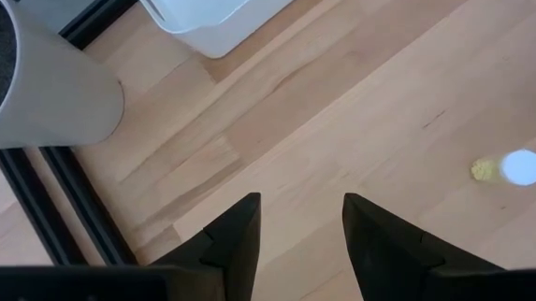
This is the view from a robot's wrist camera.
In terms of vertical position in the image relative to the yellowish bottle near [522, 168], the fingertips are further down.
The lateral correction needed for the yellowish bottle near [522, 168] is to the right.
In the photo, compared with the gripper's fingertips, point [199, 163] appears higher.
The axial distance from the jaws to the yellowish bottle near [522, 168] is 112mm.
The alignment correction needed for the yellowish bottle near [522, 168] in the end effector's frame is 176mm right and 28mm down.
